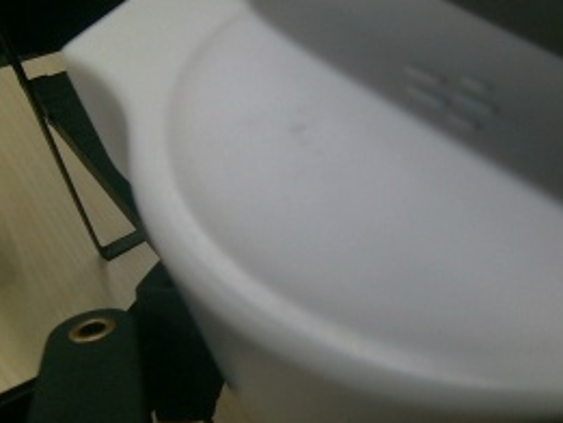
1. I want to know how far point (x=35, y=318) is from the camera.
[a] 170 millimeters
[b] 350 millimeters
[b]
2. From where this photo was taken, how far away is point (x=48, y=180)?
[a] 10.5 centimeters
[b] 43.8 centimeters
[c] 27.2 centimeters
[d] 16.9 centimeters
[b]
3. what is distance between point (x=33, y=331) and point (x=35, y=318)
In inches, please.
0.4 inches
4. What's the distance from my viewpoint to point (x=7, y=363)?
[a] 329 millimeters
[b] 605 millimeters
[a]
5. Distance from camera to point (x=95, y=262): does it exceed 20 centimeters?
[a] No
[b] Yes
[b]
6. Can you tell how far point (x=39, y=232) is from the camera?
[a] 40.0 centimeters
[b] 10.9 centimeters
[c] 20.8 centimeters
[a]
